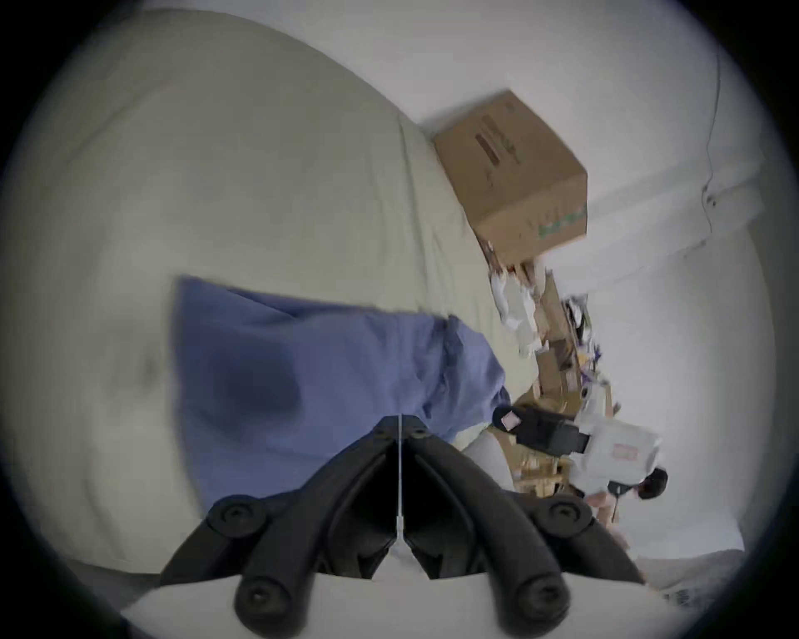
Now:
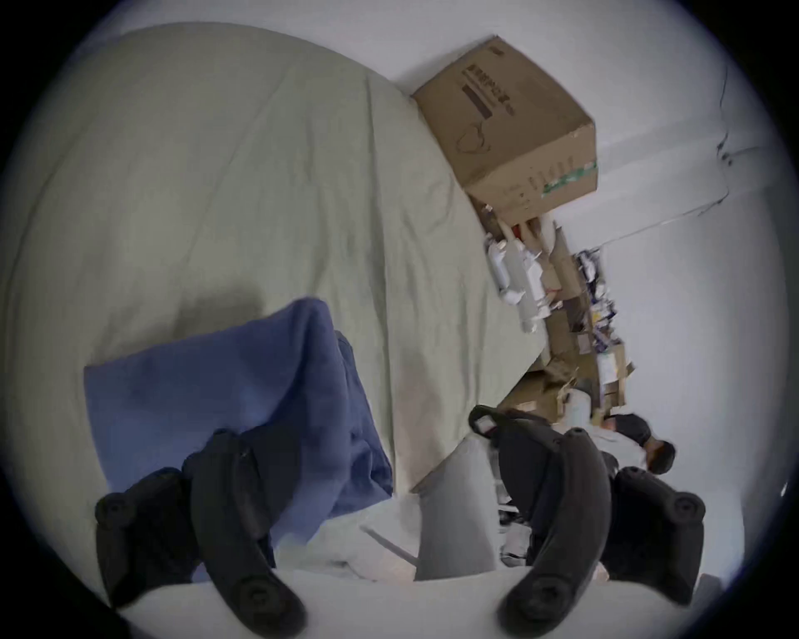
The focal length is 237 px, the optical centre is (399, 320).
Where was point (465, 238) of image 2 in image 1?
[474, 264]
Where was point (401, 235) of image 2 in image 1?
[433, 247]
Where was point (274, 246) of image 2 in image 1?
[354, 223]
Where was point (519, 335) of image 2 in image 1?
[517, 359]
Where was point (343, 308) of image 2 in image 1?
[399, 284]
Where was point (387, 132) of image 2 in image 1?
[418, 167]
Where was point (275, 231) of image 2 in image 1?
[354, 213]
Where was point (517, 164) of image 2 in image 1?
[519, 207]
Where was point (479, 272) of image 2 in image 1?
[485, 294]
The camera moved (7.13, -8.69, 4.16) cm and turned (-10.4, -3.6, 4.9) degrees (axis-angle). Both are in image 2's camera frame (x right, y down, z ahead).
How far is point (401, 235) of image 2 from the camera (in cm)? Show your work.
In image 1: (433, 247)
Lens distortion: small
Corrected for the turn = (433, 247) rotated by (10.4, 3.6, -4.9) degrees = (443, 192)
Shift in y = 192 - 235 = -43 px
Pixels from centre = 192 - 320 = -128 px
Depth = (focal length · move down - pixels from centre · move ahead) / shift = (237 · (-8.69) - (-128) · 4.16) / (-43) = (-2059.53 - (-532.48)) / (-43) = -1527.05 / (-43) = 35.5 cm
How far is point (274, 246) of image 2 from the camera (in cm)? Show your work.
In image 1: (354, 223)
Lens distortion: too large to triangulate
Depth by eye ≈ 20.2 cm
